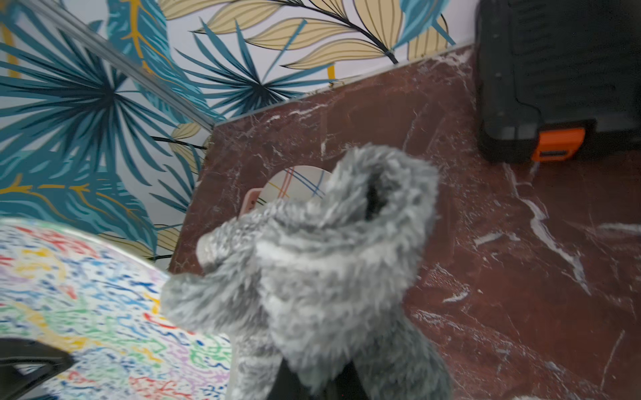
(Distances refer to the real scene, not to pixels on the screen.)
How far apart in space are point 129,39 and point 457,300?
34.65 inches

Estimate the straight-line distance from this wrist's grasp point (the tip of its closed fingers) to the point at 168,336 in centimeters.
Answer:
13.3

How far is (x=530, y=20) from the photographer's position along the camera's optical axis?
0.302m

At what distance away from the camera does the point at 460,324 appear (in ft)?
0.963

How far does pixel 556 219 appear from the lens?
0.282 meters

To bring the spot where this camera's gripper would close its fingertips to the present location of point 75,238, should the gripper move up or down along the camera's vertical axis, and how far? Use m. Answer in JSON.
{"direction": "up", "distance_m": 0.027}

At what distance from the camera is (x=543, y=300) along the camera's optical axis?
26.4 cm

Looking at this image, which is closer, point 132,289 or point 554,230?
point 132,289

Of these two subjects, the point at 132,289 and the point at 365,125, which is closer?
the point at 132,289

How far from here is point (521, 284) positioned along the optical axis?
27.8 centimetres

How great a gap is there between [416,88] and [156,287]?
0.497 meters

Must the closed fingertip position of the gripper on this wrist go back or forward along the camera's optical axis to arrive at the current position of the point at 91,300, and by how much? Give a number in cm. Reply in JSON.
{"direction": "forward", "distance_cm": 6.3}

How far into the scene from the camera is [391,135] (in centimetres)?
43.8

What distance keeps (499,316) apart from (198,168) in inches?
34.95

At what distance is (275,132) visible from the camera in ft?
2.024

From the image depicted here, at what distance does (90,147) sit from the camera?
0.574m

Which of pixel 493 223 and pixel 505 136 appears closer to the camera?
pixel 505 136

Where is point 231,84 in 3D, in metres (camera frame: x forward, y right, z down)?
(0.657, -0.243, -0.306)

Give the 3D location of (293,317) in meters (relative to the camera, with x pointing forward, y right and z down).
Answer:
(0.061, -0.006, 0.030)

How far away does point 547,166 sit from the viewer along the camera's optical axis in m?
0.304

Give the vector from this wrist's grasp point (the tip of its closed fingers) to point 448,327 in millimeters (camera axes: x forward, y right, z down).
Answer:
(203, 176, 111)

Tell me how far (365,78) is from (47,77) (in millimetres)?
731

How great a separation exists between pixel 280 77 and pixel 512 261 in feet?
1.980

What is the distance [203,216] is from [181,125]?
0.340m

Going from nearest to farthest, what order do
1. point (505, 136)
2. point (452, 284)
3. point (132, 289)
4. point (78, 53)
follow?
point (132, 289), point (505, 136), point (452, 284), point (78, 53)

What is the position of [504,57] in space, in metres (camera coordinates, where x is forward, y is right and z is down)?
(0.303, 0.256, -0.175)

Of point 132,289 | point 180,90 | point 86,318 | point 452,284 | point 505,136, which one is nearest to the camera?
point 132,289
